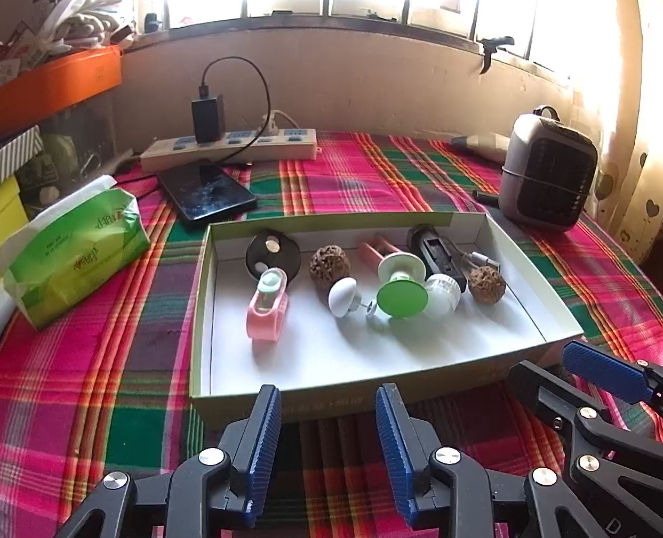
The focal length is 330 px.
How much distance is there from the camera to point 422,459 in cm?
7.2

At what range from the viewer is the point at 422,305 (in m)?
0.21

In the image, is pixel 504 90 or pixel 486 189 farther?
pixel 504 90

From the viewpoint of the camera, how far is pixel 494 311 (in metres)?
0.23

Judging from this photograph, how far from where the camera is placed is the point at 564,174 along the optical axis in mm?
295

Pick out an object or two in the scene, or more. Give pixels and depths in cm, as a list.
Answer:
- black disc (273, 254): 22.7 cm
- green tissue pack (72, 252): 20.6 cm
- pink clip (267, 305): 19.7 cm
- phone (206, 193): 32.7 cm
- green suction cup (401, 297): 20.6 cm
- white knob (342, 297): 20.2 cm

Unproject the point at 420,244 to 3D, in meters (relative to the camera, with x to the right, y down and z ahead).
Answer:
(0.071, -0.021, 0.259)

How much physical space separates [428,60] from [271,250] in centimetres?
51.9

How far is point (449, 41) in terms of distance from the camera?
48.1cm

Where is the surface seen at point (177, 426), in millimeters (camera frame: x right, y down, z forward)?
(-84, 83, 149)

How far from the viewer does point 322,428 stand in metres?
0.16

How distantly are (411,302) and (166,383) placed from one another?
0.16m

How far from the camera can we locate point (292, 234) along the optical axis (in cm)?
25.4

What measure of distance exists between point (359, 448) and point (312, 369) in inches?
2.12

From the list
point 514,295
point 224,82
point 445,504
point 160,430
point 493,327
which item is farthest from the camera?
point 224,82

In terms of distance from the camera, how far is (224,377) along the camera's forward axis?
0.568 ft

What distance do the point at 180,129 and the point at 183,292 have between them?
0.44 metres

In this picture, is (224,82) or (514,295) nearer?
(514,295)
